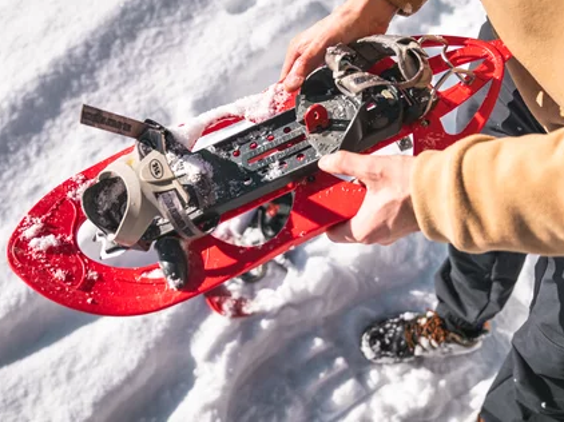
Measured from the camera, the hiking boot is 1.64 m away.
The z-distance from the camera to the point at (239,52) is 1.99 m.
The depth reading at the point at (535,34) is 1.08 m.
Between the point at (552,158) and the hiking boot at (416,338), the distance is 0.78 m.
